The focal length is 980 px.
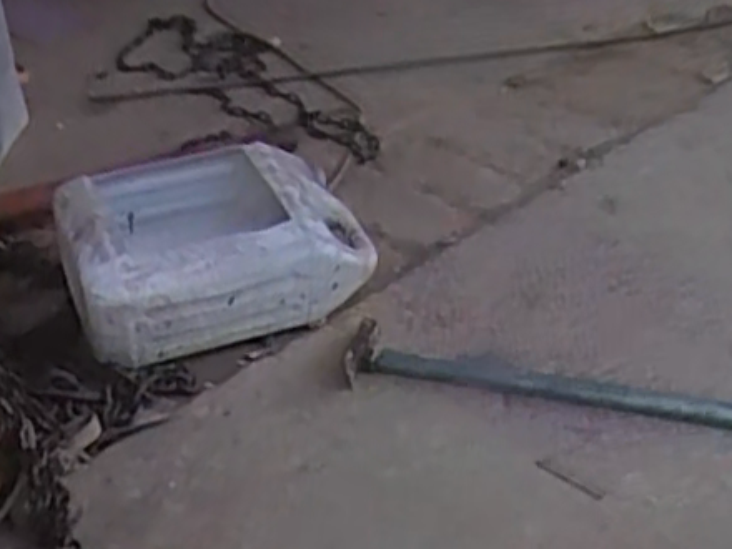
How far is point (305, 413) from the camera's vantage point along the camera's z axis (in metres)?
1.051

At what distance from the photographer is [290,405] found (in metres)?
1.066

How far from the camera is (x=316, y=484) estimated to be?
1.005 m

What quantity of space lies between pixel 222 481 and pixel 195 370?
0.188m

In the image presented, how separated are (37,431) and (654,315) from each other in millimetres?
690

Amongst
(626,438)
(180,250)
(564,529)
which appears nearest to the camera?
(564,529)

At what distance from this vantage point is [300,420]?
1045 mm

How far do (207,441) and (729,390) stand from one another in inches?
22.88

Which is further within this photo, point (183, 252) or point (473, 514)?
point (183, 252)

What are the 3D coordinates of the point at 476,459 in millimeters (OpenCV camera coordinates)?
(114, 191, 1009)

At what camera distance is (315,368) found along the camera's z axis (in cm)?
117.0

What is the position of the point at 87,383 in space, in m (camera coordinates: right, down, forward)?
(-0.317, 0.124, 1.131)

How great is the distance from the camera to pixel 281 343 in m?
1.187

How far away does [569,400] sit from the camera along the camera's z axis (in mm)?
1049

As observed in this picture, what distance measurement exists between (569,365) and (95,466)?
53.7cm

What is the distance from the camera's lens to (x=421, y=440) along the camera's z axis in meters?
1.063

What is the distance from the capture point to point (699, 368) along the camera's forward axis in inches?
42.80

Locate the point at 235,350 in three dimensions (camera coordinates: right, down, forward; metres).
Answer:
(-0.155, 0.090, 1.173)

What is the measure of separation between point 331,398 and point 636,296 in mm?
392

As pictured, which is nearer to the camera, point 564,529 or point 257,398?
point 564,529

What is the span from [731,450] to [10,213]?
99.6cm

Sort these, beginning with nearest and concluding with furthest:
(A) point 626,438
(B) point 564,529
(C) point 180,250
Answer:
1. (B) point 564,529
2. (A) point 626,438
3. (C) point 180,250

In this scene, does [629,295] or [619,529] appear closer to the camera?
[619,529]
